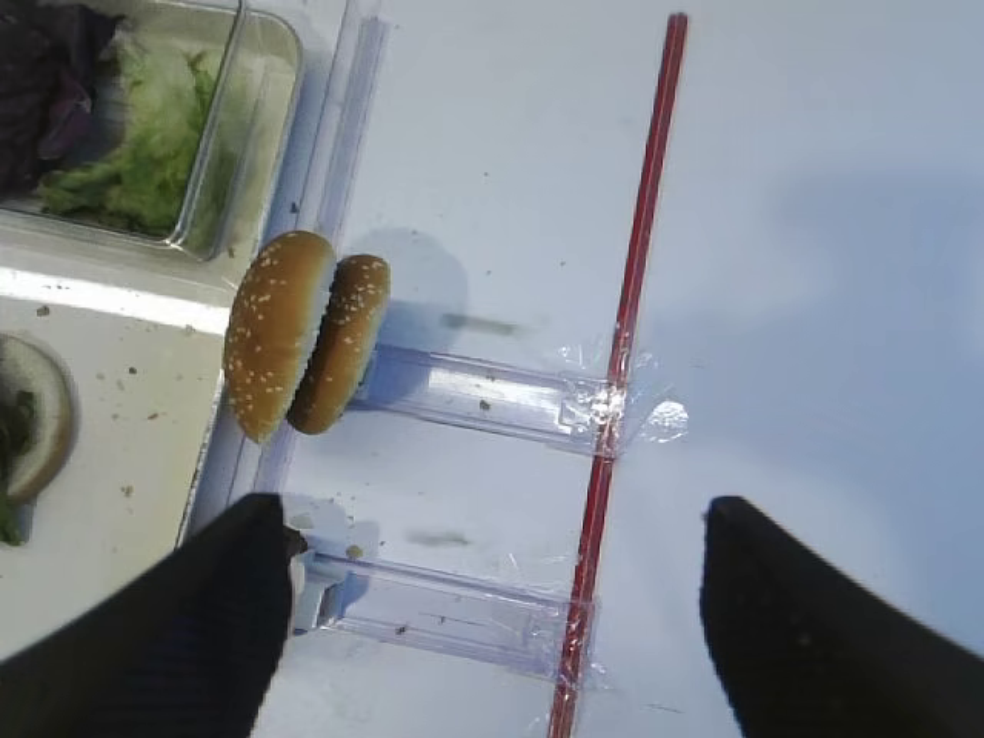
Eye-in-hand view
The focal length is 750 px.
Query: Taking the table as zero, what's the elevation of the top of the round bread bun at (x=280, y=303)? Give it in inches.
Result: Measured up from the table, the highest point of the round bread bun at (x=280, y=303) is at 4.4 in.
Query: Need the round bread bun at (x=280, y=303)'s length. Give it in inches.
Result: End to end, the round bread bun at (x=280, y=303) spans about 3.3 in.
